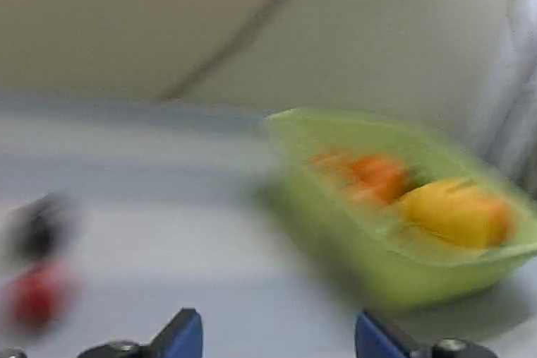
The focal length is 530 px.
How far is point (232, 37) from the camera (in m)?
0.462
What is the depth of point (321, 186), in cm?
29.5
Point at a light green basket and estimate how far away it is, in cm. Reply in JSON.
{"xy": [405, 266], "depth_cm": 25.7}
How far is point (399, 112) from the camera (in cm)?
61.6
